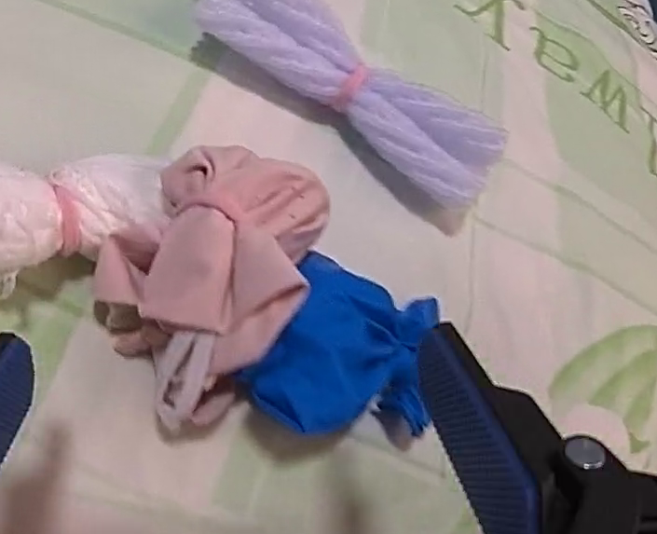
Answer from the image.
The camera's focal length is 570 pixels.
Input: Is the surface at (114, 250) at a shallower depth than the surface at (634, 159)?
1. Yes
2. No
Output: 1
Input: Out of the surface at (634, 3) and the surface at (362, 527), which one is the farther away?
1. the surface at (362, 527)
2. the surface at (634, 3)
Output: 2
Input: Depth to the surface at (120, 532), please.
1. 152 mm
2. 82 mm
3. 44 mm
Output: 1
